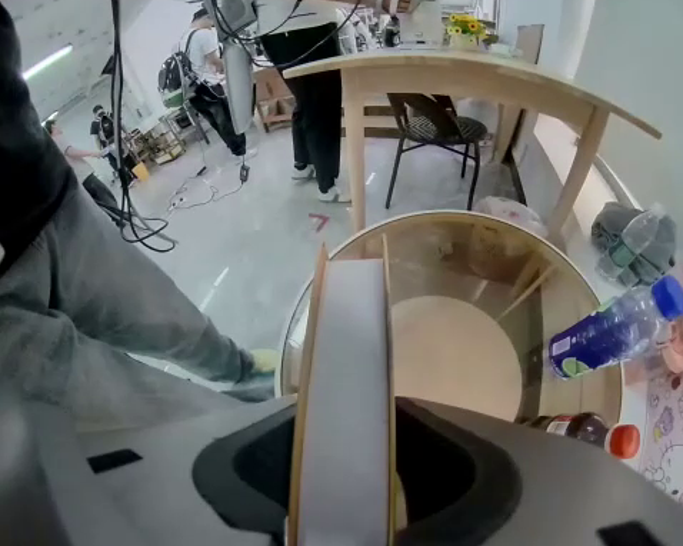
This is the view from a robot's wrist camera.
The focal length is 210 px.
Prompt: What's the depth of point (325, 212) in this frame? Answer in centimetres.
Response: 121.5

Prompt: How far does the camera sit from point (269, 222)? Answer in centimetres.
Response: 125.8

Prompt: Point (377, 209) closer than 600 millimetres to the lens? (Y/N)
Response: N

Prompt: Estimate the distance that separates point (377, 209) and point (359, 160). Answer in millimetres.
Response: 583

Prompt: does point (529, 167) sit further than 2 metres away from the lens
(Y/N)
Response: N

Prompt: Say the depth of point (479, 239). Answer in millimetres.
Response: 452

